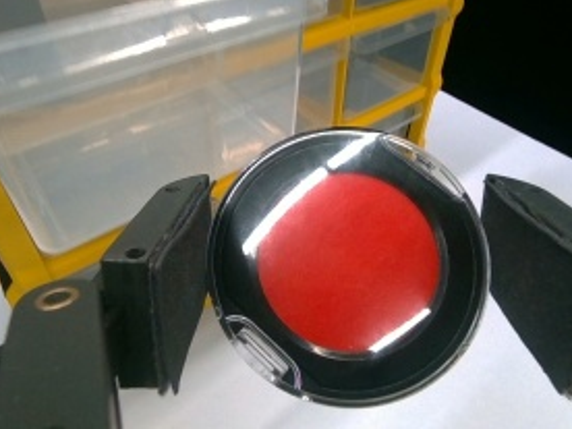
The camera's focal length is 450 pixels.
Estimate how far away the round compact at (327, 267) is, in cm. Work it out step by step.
Physical size ≈ 5.1 cm
Endpoints: (210, 267), (488, 267)
Apparent size = 488 − 210 = 278 px
Distance from the camera = focal length × physical size ÷ apparent size = 450 × 5.1 ÷ 278 = 8.3 cm
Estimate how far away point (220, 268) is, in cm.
8.3
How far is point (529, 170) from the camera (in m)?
0.544
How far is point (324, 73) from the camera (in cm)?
34.7
